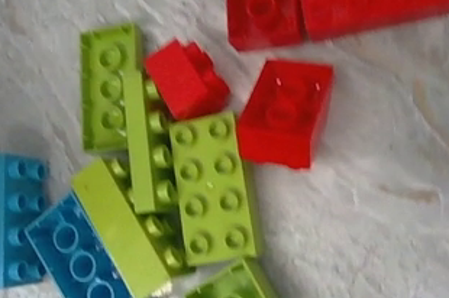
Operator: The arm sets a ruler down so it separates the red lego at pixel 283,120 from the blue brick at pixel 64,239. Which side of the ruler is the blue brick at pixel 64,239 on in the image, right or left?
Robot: left
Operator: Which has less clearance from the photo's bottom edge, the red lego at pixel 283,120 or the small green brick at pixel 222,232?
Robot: the small green brick
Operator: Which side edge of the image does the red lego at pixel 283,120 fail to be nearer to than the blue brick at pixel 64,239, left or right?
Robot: left
